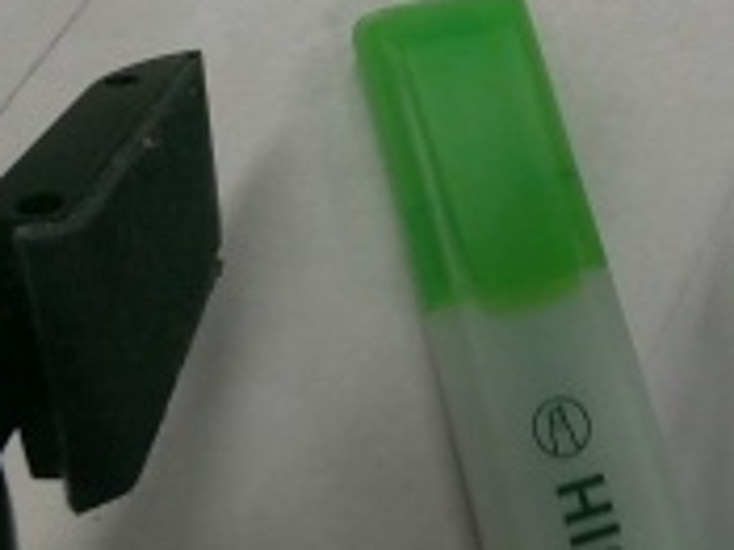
Relative to the camera, the surface at [593, 388] is deeper than the surface at [119, 170] by 24 mm.
The depth of the surface at [467, 186] is 110 mm.
Ranking the surface at [287, 275] and the surface at [77, 308] by depth, the farther comes out as the surface at [287, 275].
The estimated depth of the surface at [702, 459] from the camera is 121 mm.
The surface at [480, 241] lies at roughly 109 mm from the camera.
